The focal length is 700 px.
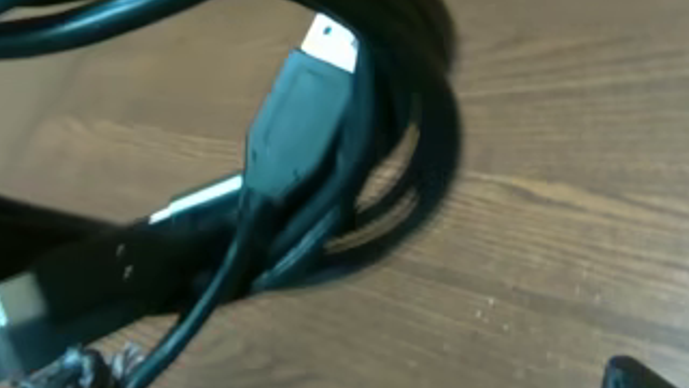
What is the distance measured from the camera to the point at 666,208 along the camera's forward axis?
15.54 inches

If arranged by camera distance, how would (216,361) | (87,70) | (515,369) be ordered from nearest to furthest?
(515,369), (216,361), (87,70)

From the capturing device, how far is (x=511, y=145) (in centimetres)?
47.7

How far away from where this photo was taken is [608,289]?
392mm

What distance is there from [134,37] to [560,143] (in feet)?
2.065

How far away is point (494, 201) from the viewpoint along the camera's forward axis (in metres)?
0.464

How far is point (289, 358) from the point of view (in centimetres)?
49.9

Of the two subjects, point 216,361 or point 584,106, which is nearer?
point 584,106

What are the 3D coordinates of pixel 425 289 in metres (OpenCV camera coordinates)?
(0.053, 0.062, 0.462)

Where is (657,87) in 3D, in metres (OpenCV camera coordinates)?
(0.200, -0.068, 0.433)

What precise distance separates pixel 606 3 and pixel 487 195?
0.168 meters

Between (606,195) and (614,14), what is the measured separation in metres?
0.146

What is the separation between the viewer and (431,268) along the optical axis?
0.466 meters

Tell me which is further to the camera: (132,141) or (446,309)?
(132,141)

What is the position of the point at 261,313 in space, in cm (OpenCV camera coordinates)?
(-6.1, 8.8, 53.4)

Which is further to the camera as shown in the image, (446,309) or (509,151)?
(509,151)

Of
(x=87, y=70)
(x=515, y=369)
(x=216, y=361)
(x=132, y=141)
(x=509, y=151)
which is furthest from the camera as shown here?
(x=87, y=70)

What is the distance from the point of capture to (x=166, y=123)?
74.7cm

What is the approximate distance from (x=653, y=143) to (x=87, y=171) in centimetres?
60.6

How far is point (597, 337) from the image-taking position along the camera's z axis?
1.260 feet

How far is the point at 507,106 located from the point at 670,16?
12.5cm

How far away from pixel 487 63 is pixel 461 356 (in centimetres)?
22.5

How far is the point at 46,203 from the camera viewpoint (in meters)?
0.809
